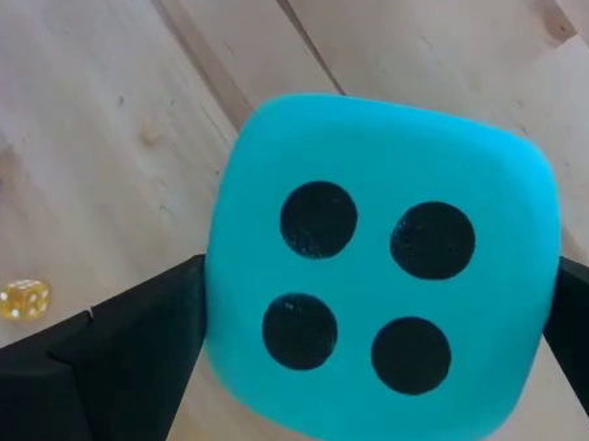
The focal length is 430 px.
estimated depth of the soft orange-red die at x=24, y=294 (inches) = 7.0
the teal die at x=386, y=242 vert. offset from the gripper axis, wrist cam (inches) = 0.7 up
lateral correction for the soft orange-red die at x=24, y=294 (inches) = 5.7 left
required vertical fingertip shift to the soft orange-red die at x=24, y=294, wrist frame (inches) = 1.7 down
